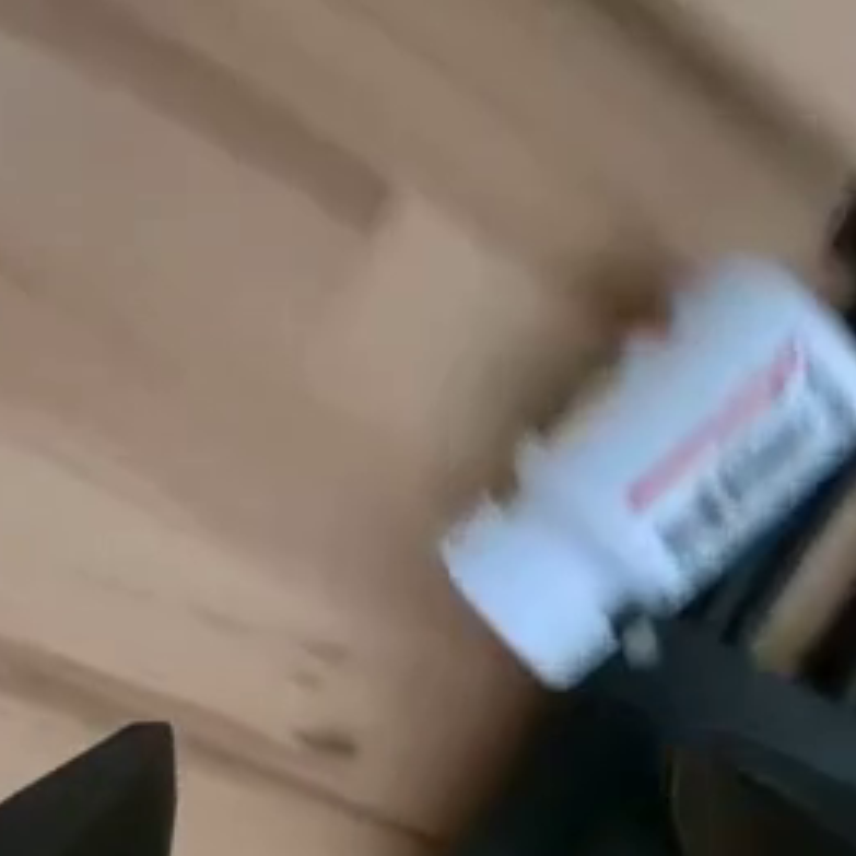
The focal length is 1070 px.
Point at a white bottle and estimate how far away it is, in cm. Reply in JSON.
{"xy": [677, 470], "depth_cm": 22.1}
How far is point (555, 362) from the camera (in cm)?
26.1
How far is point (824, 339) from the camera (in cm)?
21.5
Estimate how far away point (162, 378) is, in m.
0.24
